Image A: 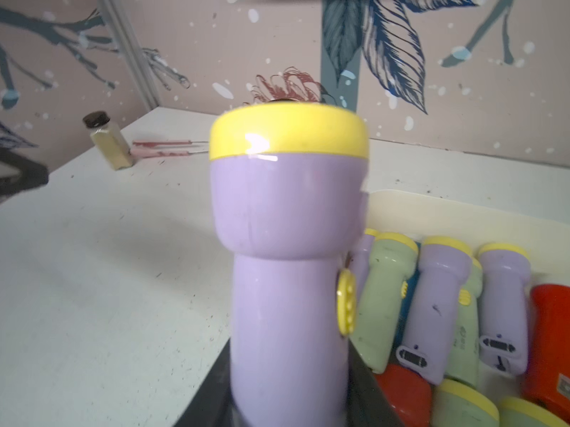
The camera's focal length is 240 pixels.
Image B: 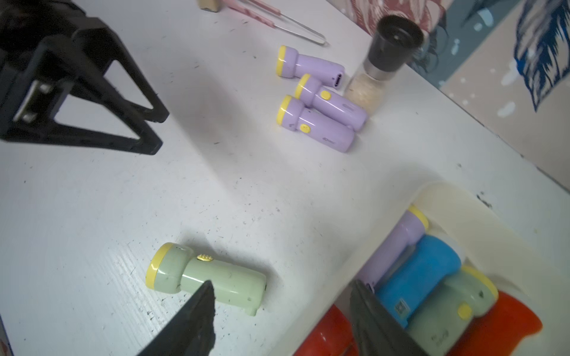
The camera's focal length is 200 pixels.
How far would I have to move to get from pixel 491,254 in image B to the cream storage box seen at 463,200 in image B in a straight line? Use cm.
8.2

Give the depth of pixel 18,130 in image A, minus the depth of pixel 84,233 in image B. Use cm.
28.8

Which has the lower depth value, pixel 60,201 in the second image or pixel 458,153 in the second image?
pixel 60,201 in the second image

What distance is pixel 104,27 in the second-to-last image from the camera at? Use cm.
62.1

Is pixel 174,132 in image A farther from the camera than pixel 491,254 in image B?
Yes.

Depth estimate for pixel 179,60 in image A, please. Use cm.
65.3

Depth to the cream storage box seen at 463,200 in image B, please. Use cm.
24.1

